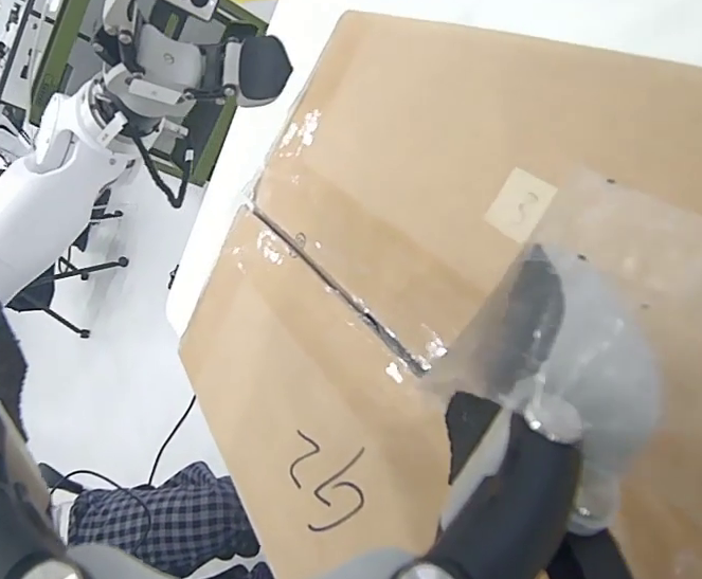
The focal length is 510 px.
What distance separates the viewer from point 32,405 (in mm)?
2975

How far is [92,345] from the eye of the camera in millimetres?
2496

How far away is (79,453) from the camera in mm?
2294

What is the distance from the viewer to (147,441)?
187.3cm

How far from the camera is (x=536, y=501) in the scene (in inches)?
2.93

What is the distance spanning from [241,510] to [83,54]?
60.93 inches

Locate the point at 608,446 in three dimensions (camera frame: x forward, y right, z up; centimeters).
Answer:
(8.8, 4.1, -2.5)

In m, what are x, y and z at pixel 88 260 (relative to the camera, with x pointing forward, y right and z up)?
(2.762, -1.548, 0.167)

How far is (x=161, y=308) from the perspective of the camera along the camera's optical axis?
204.6 cm

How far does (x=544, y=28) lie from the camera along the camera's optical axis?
1.193 feet

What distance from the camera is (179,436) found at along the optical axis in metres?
1.73

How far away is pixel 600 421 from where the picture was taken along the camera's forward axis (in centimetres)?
8.8

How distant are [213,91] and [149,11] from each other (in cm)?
11.9

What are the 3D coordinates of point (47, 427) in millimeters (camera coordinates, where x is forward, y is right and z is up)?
(2704, -1748, -802)

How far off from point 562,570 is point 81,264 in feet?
10.27
